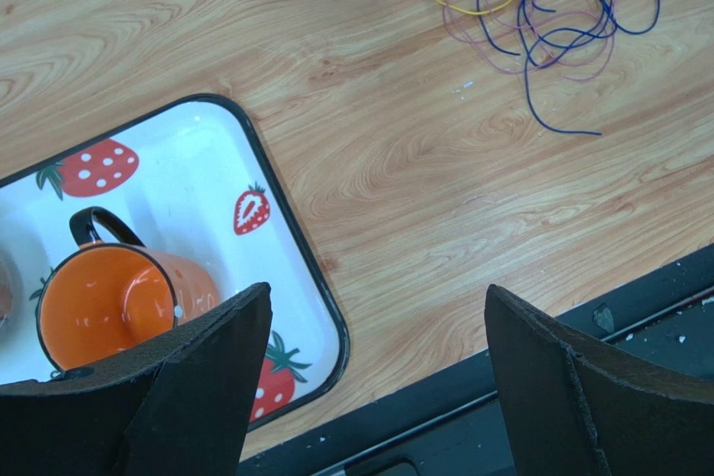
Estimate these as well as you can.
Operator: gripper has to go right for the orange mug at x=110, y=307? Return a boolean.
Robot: False
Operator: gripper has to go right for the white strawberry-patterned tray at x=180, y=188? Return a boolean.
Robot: False
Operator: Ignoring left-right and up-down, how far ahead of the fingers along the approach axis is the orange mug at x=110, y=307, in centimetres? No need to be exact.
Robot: Around 9cm forward.
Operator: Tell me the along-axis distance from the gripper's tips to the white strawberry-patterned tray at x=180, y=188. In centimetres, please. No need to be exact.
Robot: About 18cm.
